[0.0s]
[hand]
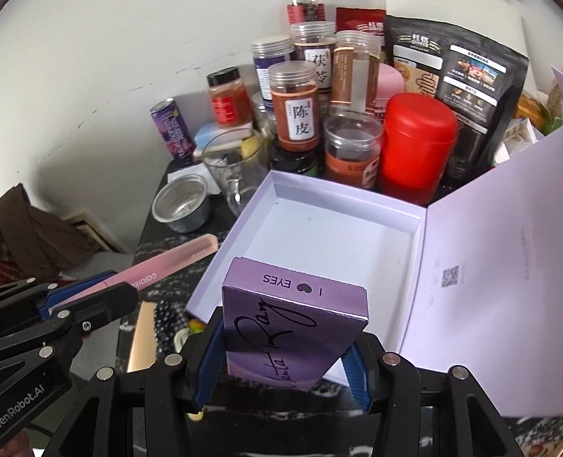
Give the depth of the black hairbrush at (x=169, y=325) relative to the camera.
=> Approximately 232mm
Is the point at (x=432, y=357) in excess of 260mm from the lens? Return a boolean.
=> False
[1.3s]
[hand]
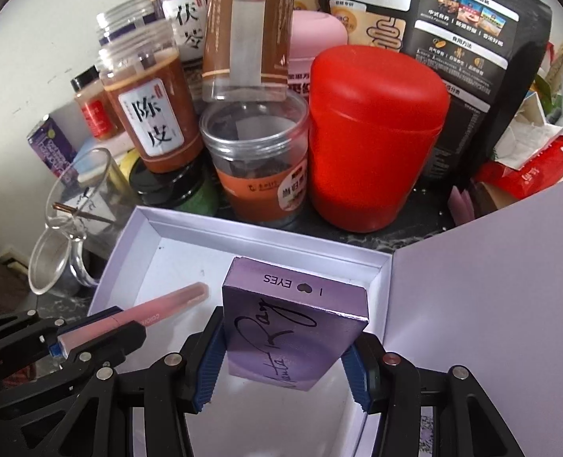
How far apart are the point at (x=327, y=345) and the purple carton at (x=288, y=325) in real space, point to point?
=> Approximately 19mm
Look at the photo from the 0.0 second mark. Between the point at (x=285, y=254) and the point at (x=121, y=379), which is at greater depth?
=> The point at (x=285, y=254)
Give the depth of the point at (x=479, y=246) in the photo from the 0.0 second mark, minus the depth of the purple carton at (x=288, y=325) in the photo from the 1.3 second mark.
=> 77mm
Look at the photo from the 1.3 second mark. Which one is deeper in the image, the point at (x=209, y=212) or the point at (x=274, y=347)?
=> The point at (x=209, y=212)
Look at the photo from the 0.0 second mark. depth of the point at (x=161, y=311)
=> Approximately 231mm
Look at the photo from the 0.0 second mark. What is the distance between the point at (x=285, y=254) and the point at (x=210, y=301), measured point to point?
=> Approximately 114mm
